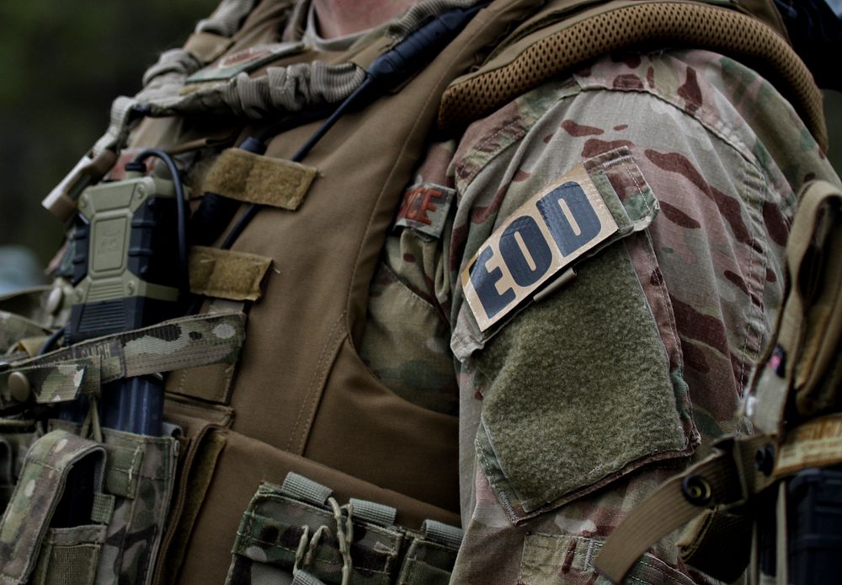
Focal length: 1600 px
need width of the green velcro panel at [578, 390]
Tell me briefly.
I'd say 4.8 inches.
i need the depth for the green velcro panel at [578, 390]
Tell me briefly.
Close to 34.2 inches.
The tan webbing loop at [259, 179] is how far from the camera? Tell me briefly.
Roughly 40.9 inches.
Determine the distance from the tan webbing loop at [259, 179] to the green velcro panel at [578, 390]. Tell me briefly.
11.2 inches or so.
